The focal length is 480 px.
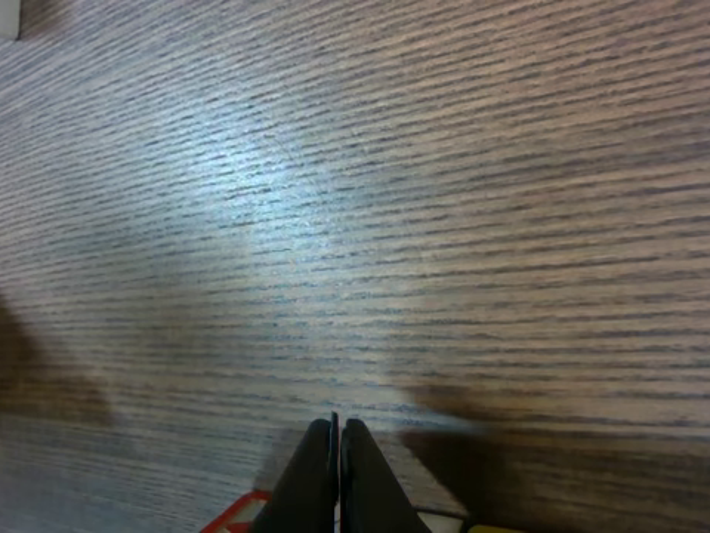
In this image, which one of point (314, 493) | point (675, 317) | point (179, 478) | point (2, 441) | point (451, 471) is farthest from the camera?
point (2, 441)

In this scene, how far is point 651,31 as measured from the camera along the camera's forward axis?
8.0cm

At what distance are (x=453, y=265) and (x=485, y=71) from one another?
38 mm

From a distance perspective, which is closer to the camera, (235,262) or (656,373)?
(656,373)

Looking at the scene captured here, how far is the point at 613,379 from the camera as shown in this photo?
89 mm

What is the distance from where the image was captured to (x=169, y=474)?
145 mm

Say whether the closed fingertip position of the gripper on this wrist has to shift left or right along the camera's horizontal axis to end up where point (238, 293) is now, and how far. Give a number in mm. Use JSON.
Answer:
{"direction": "left", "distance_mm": 27}

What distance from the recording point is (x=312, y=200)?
11.2cm

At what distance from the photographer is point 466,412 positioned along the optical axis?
10.2 cm

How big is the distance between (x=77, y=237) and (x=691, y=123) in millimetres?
161

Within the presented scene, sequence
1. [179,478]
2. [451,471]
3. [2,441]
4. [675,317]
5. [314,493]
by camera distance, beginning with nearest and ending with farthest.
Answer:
[314,493] < [675,317] < [451,471] < [179,478] < [2,441]

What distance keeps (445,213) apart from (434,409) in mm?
42

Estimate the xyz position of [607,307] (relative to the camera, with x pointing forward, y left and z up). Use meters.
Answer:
(0.088, -0.046, -0.007)

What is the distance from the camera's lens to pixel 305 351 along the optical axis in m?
0.12

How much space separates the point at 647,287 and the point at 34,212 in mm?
178

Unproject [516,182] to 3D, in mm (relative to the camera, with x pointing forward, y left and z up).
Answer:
(92, -31, 16)

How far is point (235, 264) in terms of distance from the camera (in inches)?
4.86

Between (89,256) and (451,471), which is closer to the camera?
(451,471)

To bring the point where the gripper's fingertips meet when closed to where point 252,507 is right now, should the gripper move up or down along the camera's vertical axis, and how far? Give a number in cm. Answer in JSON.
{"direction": "down", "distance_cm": 2.8}

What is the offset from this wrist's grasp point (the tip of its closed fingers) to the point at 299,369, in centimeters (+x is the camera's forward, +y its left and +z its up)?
(2.4, 1.0, 0.9)

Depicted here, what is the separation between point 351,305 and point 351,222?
0.02 metres

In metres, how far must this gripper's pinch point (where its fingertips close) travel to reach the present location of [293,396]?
0.03

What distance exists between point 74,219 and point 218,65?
7.3 centimetres

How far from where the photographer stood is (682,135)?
0.264 ft

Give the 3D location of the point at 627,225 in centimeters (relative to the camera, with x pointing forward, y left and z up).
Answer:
(8.5, -4.8, 0.7)

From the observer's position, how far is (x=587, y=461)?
0.305 ft

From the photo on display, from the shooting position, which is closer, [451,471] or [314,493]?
[314,493]
